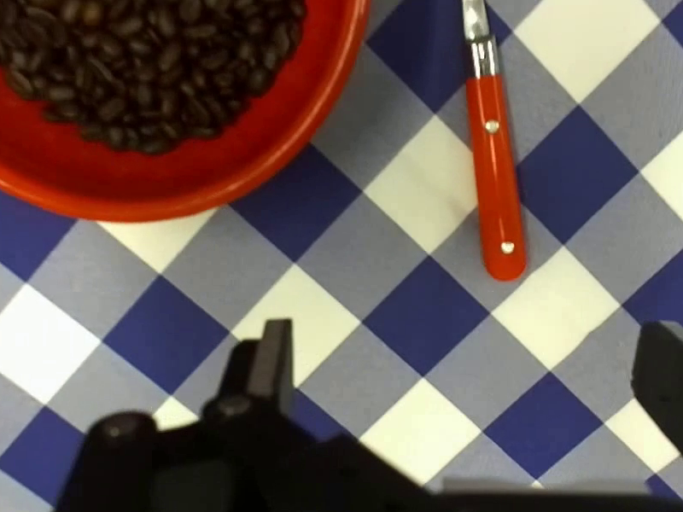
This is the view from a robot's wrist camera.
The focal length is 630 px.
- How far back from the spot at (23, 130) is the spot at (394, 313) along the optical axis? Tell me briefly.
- Roughly 2.1 inches.
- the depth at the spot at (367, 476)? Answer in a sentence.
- The spot at (367, 476) sits about 3.5 inches away.
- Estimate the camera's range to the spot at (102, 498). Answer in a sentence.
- It's 3.5 inches away.
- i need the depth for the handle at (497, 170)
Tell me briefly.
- About 10.1 inches from the camera.
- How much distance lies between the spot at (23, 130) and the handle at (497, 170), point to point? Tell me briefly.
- Somewhere around 7.2 inches.
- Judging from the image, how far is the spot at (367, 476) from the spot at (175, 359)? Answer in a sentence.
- I'd say 8.4 inches.
